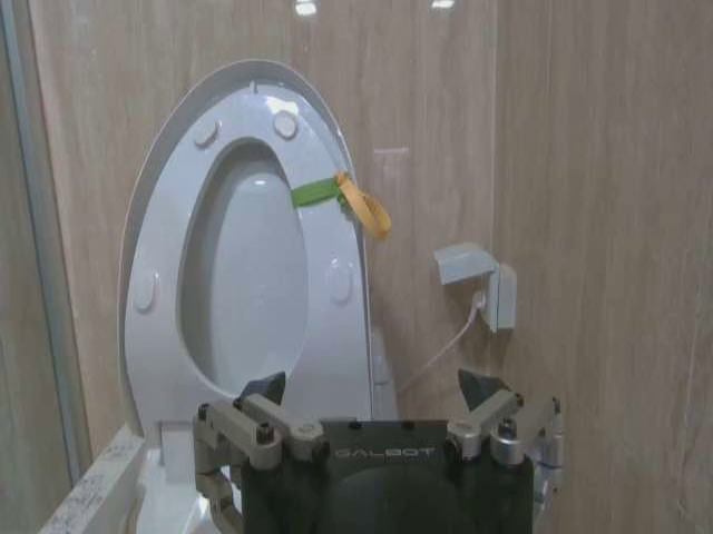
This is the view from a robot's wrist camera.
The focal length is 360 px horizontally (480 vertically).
How far from the raised lid at column 241, row 239 is the spot at pixel column 461, row 282? Report lengths in meters.
Best guess: 0.525 m.
The spot at pixel column 442, row 167 vs the spot at pixel column 183, row 256, which is nearer the lens?
The spot at pixel column 183, row 256 is the nearer one.
Quick one: depth of the raised lid at column 241, row 239? Report lengths in meters.
I'd say 0.593 m.
Which is further off, the spot at pixel column 461, row 282 or the spot at pixel column 305, row 184?
The spot at pixel column 461, row 282 is the farther one.
What's the as-the-crow-flies distance from the spot at pixel column 342, row 154 to the spot at pixel column 305, row 184? Report lengths in meters.
roughly 0.066 m
Checking: how far is the spot at pixel column 574, row 491 from my camera right now? Report lengths in meters.
0.508 m.
So how far is the spot at pixel column 574, row 491 from the spot at pixel column 183, row 256? Report lengths in meters.
The distance is about 0.633 m.
